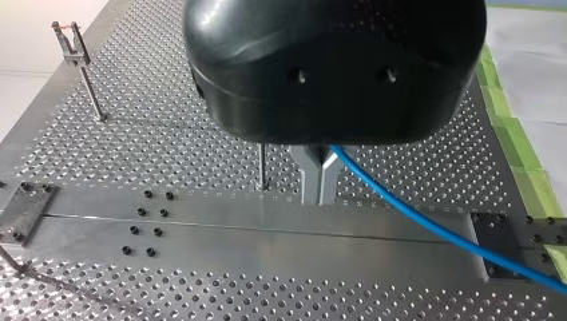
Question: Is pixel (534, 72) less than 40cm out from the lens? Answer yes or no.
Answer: No

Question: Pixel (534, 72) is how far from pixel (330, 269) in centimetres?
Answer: 61.2cm

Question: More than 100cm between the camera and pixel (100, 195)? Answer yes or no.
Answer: No

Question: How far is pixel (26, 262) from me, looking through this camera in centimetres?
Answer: 49.7cm

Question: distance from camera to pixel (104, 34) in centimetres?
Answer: 84.4cm

